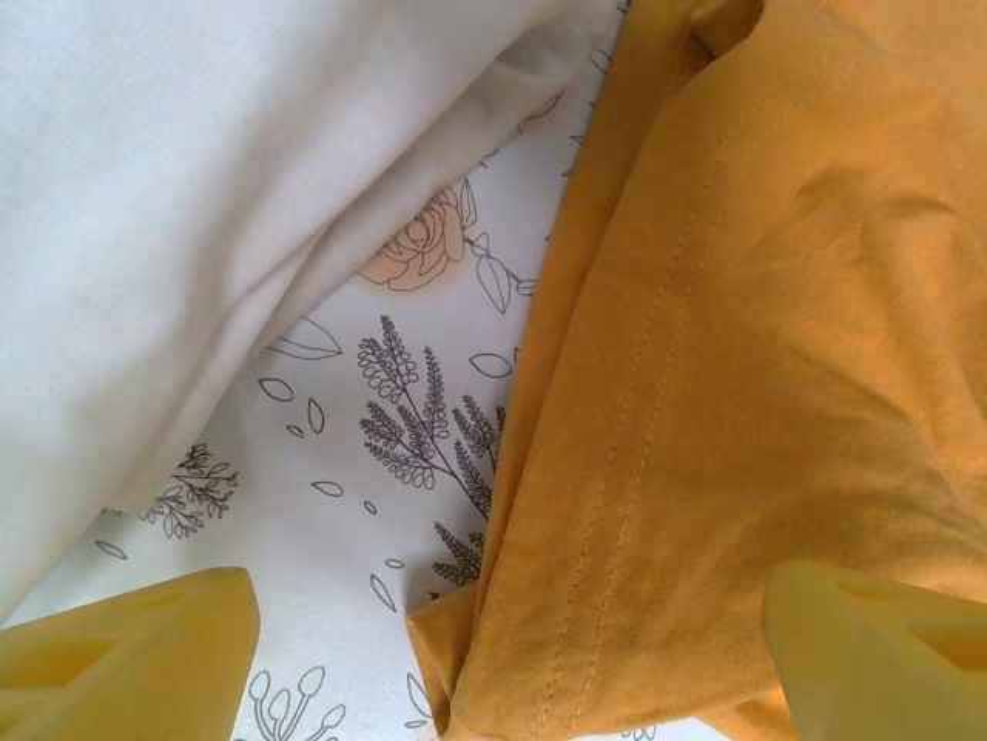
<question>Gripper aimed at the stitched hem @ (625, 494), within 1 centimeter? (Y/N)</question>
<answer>N</answer>
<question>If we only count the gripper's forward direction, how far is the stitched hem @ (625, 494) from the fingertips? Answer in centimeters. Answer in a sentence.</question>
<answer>The axial distance from the jaws to the stitched hem @ (625, 494) is 2.5 centimeters.</answer>
